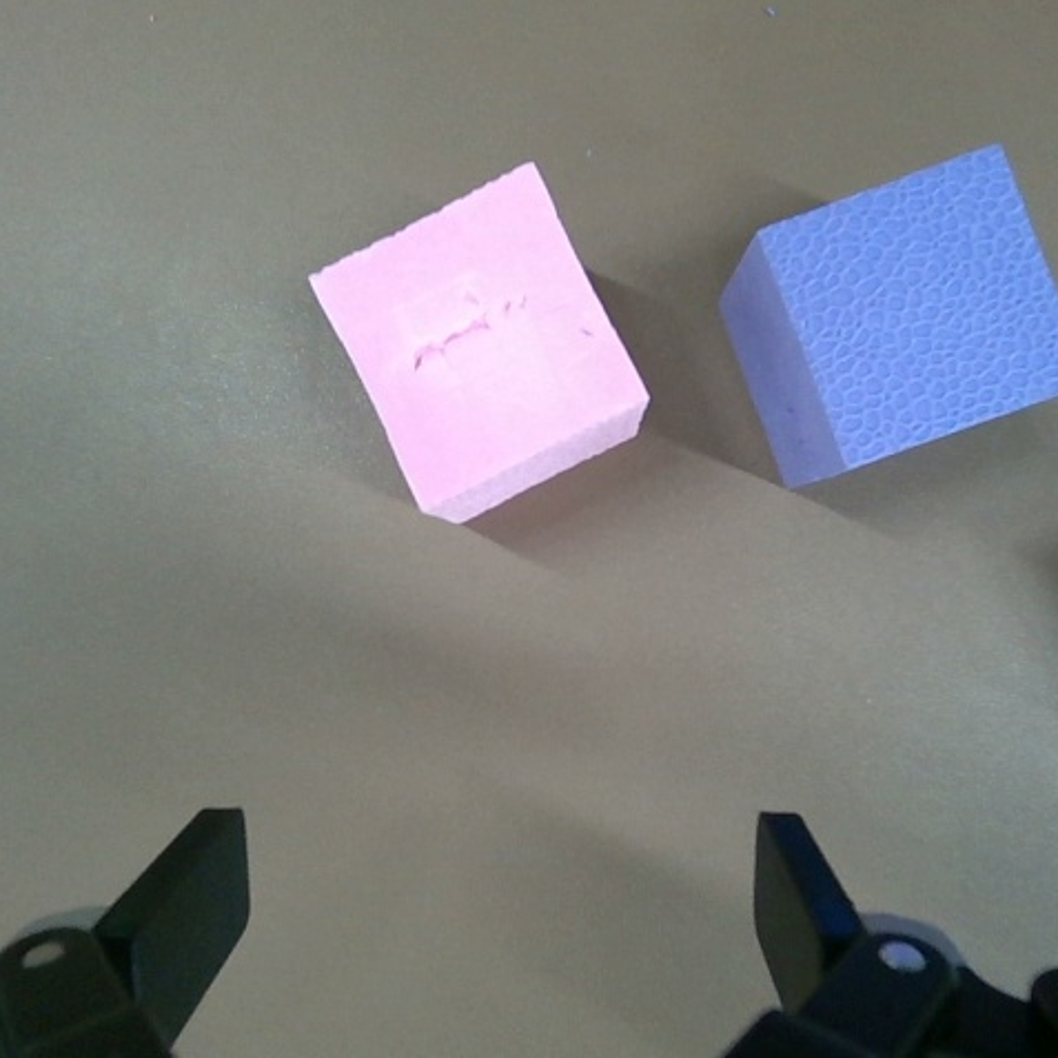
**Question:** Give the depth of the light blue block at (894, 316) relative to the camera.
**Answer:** About 19.6 cm.

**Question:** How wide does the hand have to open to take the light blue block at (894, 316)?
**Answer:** About 7.6 cm.

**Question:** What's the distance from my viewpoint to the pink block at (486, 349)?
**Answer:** About 20.0 cm.

